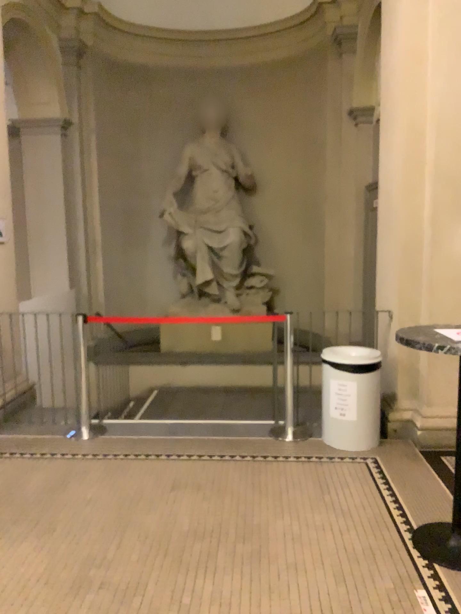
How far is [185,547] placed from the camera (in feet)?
8.79

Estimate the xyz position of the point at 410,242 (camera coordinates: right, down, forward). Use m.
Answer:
(1.42, -0.45, 4.04)

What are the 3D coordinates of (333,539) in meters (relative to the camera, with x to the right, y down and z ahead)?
(0.55, 1.27, 2.73)

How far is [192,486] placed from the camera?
333 cm

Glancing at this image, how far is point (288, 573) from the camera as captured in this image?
246cm

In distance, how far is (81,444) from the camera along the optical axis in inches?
159

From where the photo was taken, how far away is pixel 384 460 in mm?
3686

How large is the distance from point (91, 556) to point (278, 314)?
7.67ft

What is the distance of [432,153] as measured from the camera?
378cm

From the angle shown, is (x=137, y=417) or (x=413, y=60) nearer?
(x=413, y=60)

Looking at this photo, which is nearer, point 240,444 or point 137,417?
point 240,444

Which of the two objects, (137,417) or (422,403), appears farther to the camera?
(137,417)

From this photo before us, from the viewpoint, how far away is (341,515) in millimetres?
2963

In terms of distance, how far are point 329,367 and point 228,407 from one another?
1.21 meters

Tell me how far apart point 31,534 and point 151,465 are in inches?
40.1

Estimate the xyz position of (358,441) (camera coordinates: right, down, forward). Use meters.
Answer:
(0.96, 1.06, 3.87)

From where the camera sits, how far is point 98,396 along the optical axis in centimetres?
489

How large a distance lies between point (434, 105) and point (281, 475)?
9.29ft

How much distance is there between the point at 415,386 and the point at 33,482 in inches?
114

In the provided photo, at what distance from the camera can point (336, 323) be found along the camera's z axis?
442 centimetres

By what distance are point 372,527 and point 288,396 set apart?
4.66 feet
